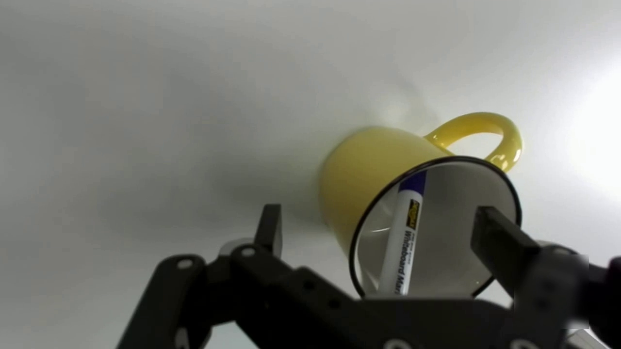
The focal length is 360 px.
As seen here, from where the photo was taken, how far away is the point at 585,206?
330 mm

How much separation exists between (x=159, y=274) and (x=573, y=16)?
1.011ft

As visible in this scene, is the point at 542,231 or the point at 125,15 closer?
the point at 125,15

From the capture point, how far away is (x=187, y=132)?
218 mm

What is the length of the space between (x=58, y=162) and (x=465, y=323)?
0.735ft

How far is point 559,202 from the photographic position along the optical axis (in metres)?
0.320

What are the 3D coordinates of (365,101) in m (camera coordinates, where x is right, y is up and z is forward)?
(0.036, 0.050, 0.238)

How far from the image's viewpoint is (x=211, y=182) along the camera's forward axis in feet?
0.765

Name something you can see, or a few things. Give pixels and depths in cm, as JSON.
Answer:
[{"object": "white marker", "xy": [401, 238], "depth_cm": 18.5}]

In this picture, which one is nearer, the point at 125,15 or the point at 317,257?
the point at 125,15

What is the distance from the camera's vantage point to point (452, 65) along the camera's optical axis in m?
0.244

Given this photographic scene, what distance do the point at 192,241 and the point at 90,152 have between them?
0.276ft

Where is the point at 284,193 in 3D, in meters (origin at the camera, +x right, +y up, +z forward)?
(-0.020, -0.012, 0.249)

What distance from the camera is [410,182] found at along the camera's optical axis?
20.6 centimetres

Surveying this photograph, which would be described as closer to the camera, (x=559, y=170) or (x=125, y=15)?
(x=125, y=15)

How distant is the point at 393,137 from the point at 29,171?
21.3 cm

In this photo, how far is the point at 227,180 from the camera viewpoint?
9.27 inches

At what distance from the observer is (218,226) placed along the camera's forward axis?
0.809 ft
